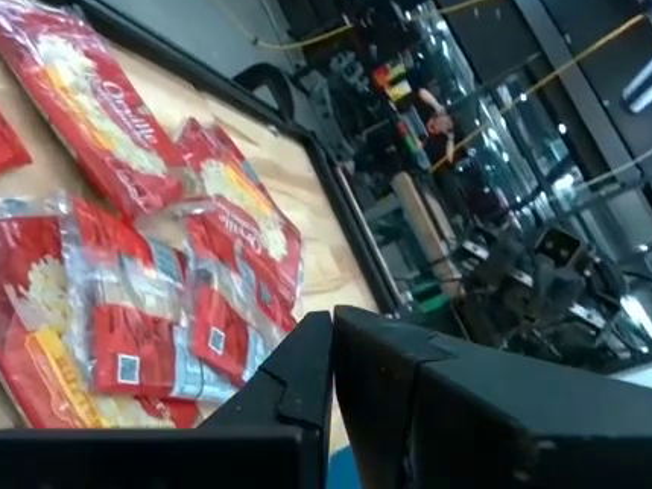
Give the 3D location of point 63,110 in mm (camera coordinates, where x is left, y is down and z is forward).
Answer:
(152, -78, 270)

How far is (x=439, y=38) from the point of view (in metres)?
3.005

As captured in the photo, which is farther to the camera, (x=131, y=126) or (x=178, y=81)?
(x=178, y=81)

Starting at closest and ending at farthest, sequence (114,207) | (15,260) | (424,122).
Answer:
(15,260), (114,207), (424,122)

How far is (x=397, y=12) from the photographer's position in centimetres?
305.6

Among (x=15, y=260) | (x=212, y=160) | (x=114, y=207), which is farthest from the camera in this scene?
(x=212, y=160)

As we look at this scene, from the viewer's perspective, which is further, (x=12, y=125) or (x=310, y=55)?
(x=310, y=55)

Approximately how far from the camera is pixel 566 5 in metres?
2.966

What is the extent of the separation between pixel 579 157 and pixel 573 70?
50.3cm

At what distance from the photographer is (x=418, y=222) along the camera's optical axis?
1.917 meters

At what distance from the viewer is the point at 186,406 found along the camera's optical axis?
250 millimetres

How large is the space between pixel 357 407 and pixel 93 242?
19.4 centimetres

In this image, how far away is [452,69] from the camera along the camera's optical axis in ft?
9.862

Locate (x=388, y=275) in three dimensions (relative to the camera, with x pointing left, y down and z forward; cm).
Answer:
(-9.9, 5.0, 81.0)

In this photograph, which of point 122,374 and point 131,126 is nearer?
point 122,374

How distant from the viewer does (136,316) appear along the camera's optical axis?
9.13 inches

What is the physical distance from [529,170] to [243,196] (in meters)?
2.885

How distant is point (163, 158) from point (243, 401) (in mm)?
301

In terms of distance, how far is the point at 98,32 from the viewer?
1.253ft

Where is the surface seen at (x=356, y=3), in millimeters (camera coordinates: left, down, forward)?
(-186, -1524, 3125)

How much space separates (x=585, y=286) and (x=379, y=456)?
0.600 m

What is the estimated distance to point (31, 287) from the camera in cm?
19.1

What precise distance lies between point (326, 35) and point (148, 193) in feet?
10.468
